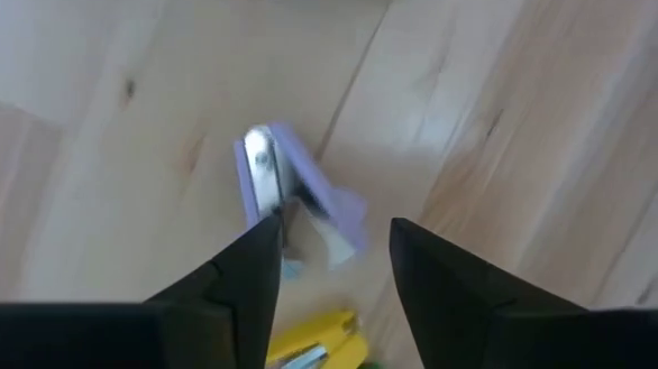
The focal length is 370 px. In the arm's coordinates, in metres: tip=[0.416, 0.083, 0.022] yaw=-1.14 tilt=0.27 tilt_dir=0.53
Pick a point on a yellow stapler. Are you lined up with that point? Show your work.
Yellow stapler: at (322, 344)
Going straight down, the gripper lands at: (334, 213)
Error right in the image ≈ -0.005 m
Error up in the image ≈ -0.048 m
Image right, in the arm's axes = (cos(yaw), sin(yaw)) = (cos(-1.14), sin(-1.14)) = (0.418, -0.909)
Image up, in the arm's axes = (-sin(yaw), cos(yaw)) = (0.909, 0.418)
Move = error right · image right + error up · image up = -0.005 · (0.418, -0.909) + (-0.048) · (0.909, 0.418) = (-0.046, -0.016) m
New position = tip + move = (0.416, 0.083) + (-0.046, -0.016) = (0.370, 0.067) m
Distance to move = √((-0.046)² + (-0.016)²) = 0.049 m
Lined up (within 0.02 m)? 0.049 ≥ 0.02, so no
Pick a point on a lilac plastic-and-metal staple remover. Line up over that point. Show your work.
Lilac plastic-and-metal staple remover: at (281, 174)
Going straight down, the gripper lands at: (334, 213)
Error right in the image ≈ -0.020 m
Error up in the image ≈ 0.015 m
Image right, in the arm's axes = (cos(yaw), sin(yaw)) = (cos(-1.14), sin(-1.14)) = (0.418, -0.909)
Image up, in the arm's axes = (-sin(yaw), cos(yaw)) = (0.909, 0.418)
Move = error right · image right + error up · image up = -0.020 · (0.418, -0.909) + 0.015 · (0.909, 0.418) = (0.005, 0.024) m
New position = tip + move = (0.416, 0.083) + (0.005, 0.024) = (0.421, 0.107) m
Distance to move = √(0.005² + 0.024²) = 0.025 m
Lined up already (within 0.02 m)? 0.025 ≥ 0.02, so no
